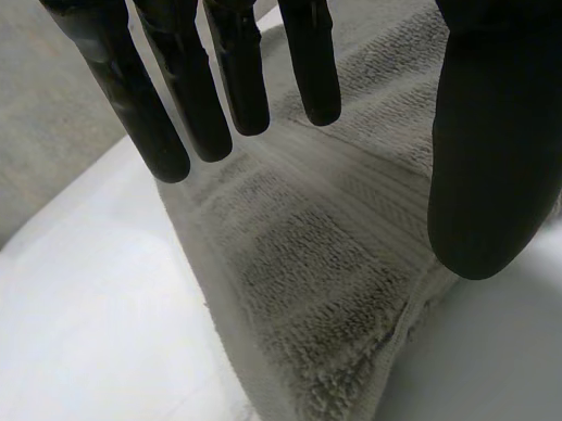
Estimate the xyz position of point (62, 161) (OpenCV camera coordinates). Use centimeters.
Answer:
(-31.2, -7.1, 62.8)

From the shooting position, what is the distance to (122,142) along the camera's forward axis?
626mm

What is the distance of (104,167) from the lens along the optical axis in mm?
574

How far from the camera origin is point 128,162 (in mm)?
512

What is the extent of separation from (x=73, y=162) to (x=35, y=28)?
0.584ft

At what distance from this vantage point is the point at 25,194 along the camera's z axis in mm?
627

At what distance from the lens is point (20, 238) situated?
1.957 feet

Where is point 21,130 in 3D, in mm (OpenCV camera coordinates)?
(-350, -108, 596)

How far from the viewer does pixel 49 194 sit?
63.8cm

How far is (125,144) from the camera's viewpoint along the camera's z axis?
59.5 centimetres

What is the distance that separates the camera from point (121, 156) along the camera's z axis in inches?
21.97

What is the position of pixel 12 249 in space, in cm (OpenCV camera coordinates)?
(-35.2, 5.1, 57.7)

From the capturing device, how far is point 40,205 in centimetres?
63.9
